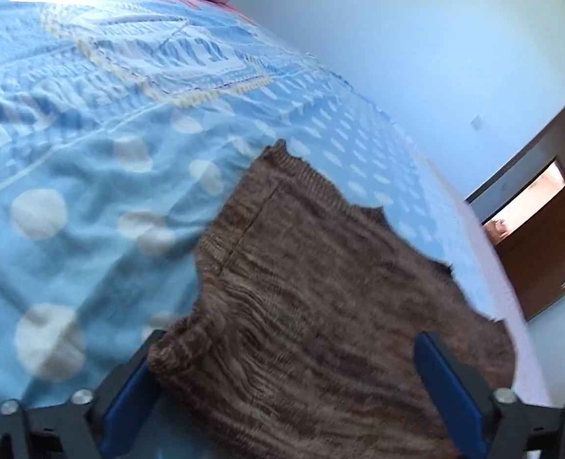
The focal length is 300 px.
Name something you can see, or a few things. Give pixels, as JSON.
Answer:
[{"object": "blue blanket", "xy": [32, 169]}]

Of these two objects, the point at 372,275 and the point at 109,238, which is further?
the point at 372,275

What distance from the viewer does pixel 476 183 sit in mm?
2071

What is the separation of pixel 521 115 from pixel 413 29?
1.076 m

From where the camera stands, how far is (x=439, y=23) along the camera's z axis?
155.6cm

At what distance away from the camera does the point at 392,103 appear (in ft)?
6.415

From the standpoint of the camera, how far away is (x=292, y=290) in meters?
0.167

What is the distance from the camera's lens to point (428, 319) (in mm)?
231

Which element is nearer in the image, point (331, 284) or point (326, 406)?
point (326, 406)

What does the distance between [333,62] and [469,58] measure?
1.024 meters

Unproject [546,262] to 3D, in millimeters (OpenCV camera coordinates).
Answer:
(2253, 234, 1830)

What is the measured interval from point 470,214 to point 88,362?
4.330ft

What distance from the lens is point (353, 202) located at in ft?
1.106

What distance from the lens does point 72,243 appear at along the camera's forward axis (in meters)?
0.108

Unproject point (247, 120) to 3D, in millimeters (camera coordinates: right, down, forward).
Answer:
(-38, -117, 306)

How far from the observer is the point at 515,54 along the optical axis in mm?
1464

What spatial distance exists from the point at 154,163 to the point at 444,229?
53.8cm

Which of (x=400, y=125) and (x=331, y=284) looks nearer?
(x=331, y=284)
